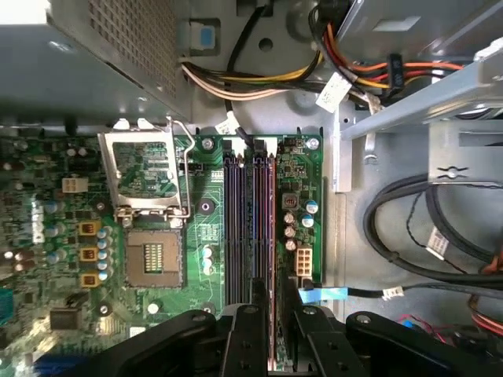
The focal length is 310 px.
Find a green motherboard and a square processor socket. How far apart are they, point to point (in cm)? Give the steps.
Green motherboard: pixel (88, 282), depth ≈ 21.7 cm
Square processor socket: pixel (154, 257), depth ≈ 21.8 cm
Gap in the image plane ≈ 5.0 cm
Depth gap = 21.8 - 21.7 = 0.1 cm
Total distance = √(gap in the image plane² + depth gap²) = √(5.0² + 0.1²) = 5.0 cm
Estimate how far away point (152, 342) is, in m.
0.087
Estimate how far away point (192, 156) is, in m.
0.213
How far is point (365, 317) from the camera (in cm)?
10.4
